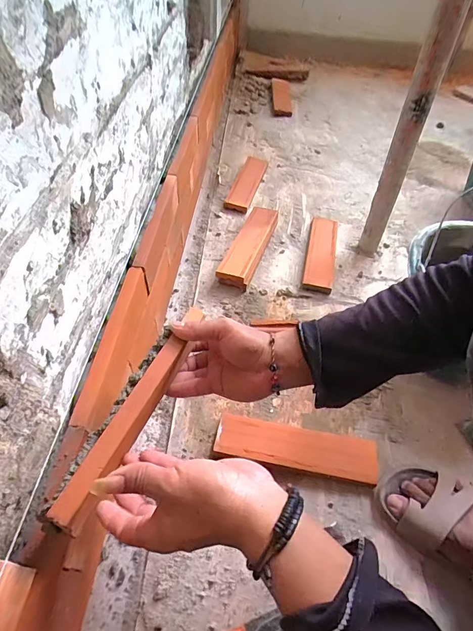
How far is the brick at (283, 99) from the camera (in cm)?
123.1
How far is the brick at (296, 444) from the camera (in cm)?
53.4
